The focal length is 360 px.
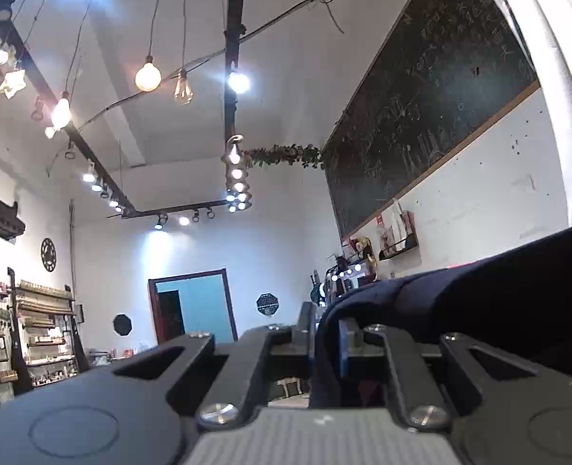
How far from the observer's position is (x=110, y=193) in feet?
14.628

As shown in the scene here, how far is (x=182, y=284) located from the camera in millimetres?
5119

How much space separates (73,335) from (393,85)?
199.45 inches

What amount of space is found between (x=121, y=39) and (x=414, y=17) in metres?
2.586

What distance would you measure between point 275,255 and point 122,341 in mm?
2680

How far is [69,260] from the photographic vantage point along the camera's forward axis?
4.723m

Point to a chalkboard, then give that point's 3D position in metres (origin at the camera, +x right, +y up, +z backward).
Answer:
(424, 109), at (1.124, 1.016, -2.640)

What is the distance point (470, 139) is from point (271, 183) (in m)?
3.618

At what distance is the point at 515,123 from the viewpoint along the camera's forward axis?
1.674 meters

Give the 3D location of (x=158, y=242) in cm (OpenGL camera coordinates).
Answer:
(-195.6, -15.7, -521.0)

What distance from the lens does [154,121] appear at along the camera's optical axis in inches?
154.05

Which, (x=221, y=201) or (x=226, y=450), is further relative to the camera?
(x=221, y=201)

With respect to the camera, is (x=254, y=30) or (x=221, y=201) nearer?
(x=254, y=30)

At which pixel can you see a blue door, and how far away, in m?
[198,304], 5.053 m

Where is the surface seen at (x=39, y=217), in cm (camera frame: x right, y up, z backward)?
(-333.9, 17.7, -394.3)

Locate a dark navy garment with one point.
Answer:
(534, 299)

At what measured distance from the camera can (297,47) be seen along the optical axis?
123.57 inches

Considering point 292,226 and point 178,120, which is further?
point 292,226

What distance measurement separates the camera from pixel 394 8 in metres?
2.649

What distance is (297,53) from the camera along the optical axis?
10.554 ft
